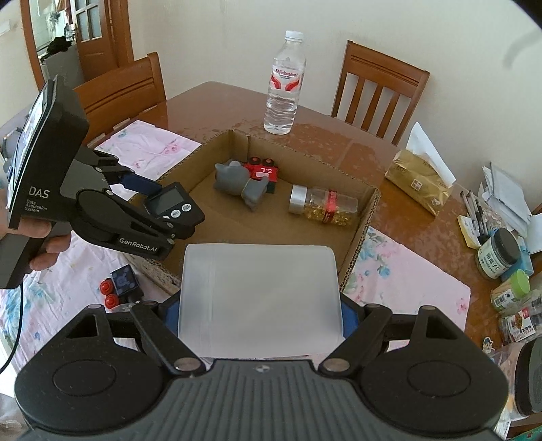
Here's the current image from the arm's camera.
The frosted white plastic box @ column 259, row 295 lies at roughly 11.4 cm from the camera.
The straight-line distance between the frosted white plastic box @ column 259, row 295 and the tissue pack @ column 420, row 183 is 41.7 cm.
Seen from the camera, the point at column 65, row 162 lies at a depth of 10.7 cm.
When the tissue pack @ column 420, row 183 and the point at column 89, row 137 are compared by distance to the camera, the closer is the tissue pack @ column 420, row 183.
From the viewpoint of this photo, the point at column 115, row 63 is 144.5 cm away.
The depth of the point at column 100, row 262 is 29.6 cm.
